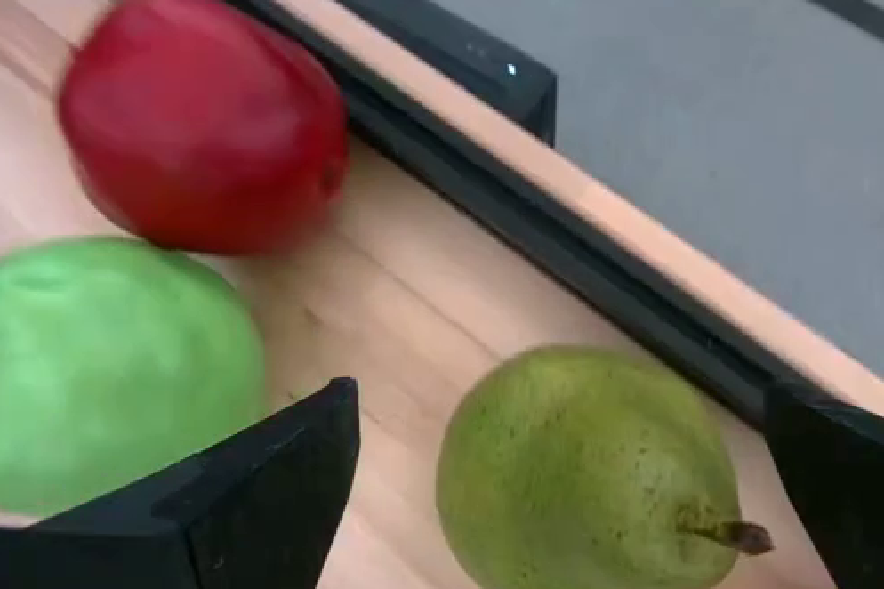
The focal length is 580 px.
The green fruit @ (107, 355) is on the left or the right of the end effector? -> left
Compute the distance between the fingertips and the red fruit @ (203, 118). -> roughly 12.6 cm
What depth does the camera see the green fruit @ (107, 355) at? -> roughly 13.8 cm
